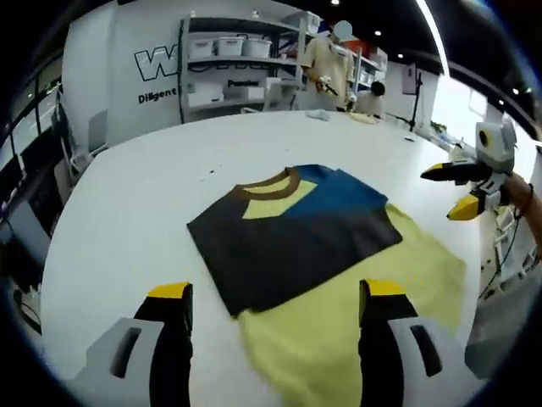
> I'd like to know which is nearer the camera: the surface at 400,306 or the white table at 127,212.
the surface at 400,306
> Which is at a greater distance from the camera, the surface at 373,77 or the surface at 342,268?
the surface at 373,77
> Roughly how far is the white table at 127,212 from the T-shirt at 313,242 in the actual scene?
339 mm
